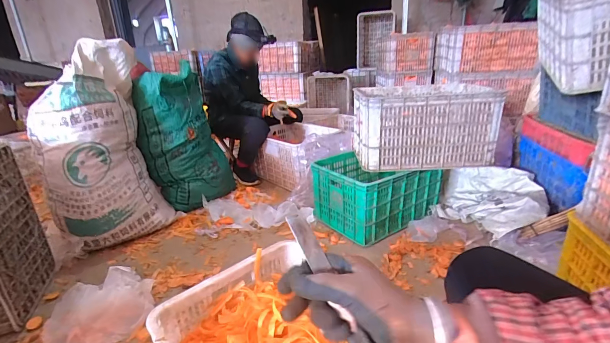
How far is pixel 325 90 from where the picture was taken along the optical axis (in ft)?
9.383

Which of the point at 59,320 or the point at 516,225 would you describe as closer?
the point at 59,320

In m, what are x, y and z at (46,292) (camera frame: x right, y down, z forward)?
(-0.849, 0.397, 1.040)

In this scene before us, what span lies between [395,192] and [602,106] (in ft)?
2.078

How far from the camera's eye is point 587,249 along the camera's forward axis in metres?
0.740

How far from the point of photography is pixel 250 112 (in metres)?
1.954

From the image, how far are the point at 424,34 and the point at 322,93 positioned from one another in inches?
37.98

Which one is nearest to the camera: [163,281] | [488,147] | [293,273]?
[293,273]

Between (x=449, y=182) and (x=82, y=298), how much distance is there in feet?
4.769

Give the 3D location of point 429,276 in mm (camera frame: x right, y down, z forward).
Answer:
(400, 336, 1015)

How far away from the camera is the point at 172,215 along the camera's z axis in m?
1.443

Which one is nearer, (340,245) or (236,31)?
(340,245)

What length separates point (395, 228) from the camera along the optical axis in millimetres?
1255

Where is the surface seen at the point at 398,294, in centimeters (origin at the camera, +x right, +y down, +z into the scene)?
(8.9, 11.7, 30.1)

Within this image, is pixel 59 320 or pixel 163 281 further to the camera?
pixel 163 281

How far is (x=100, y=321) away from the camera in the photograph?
897mm

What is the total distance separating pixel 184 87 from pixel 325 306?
53.35 inches

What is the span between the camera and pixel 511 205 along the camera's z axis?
3.806 feet

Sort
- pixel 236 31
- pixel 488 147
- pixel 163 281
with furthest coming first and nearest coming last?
pixel 236 31, pixel 488 147, pixel 163 281

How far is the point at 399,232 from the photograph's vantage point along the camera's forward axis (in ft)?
4.094

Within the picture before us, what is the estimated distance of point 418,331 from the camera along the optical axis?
0.290 meters

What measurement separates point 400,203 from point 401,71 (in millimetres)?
1393

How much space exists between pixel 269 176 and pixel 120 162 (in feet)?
2.621
